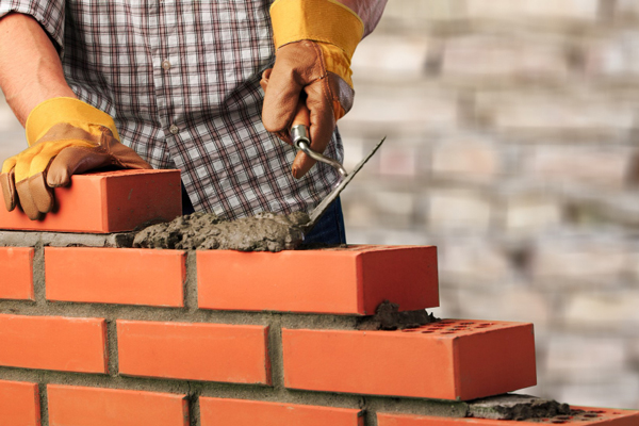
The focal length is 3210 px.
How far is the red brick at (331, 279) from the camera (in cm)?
333.5
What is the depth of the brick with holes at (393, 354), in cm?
329.3
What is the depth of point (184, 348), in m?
3.381
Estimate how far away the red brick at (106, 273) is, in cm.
341.7
